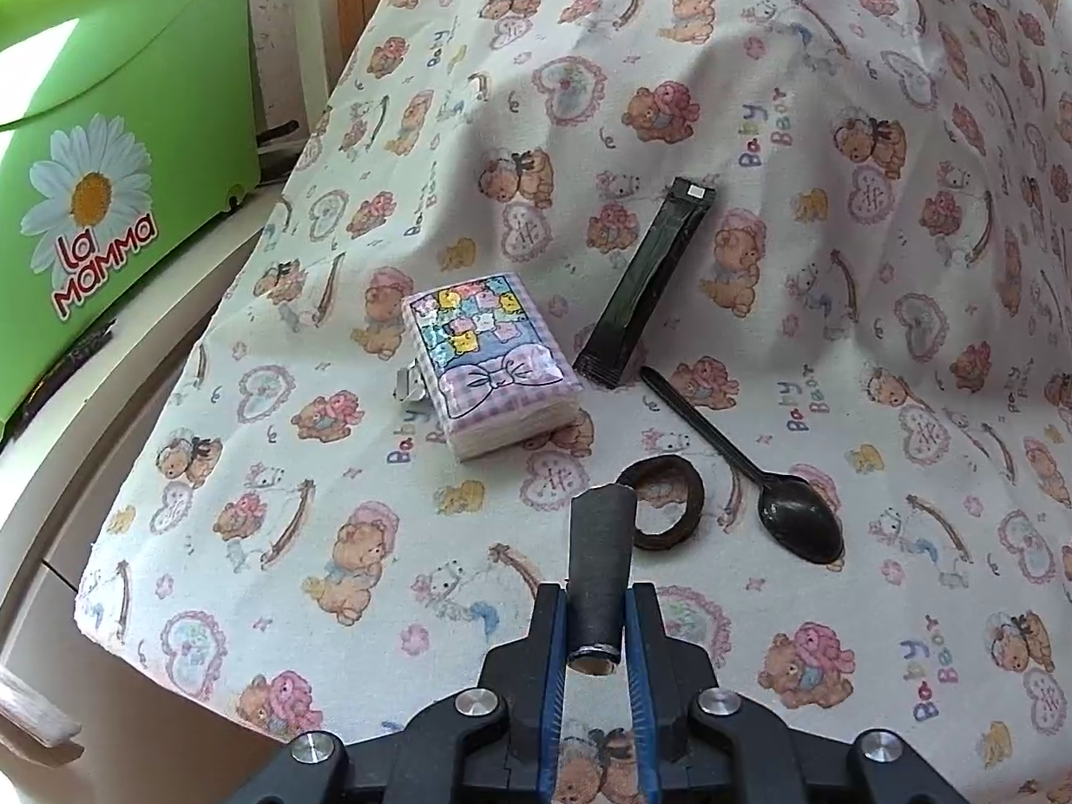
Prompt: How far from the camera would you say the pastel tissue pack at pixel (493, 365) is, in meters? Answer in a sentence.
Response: Looking through the camera, the pastel tissue pack at pixel (493, 365) is about 0.194 m away.

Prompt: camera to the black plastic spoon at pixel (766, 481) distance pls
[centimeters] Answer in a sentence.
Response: The depth of the black plastic spoon at pixel (766, 481) is 19.6 cm.

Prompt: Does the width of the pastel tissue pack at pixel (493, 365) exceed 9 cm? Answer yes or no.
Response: No.

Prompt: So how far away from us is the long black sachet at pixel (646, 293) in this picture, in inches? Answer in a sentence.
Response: The distance from the camera to the long black sachet at pixel (646, 293) is 8.8 in.

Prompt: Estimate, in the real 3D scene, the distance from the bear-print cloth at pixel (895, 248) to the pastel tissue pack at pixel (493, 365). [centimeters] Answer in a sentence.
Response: The direct distance between the bear-print cloth at pixel (895, 248) and the pastel tissue pack at pixel (493, 365) works out to 20.0 cm.

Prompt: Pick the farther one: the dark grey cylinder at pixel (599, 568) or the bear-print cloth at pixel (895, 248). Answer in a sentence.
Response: Comparing how far the dark grey cylinder at pixel (599, 568) and the bear-print cloth at pixel (895, 248) are from the camera, the farther is the bear-print cloth.

